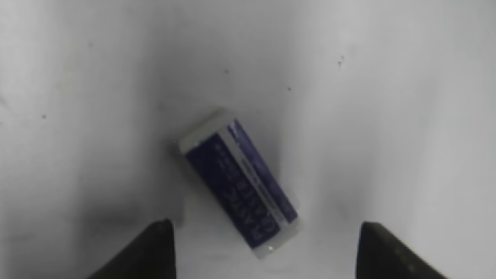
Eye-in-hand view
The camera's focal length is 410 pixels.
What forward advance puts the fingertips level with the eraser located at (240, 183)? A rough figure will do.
2 cm
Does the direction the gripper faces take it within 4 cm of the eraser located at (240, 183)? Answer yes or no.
yes
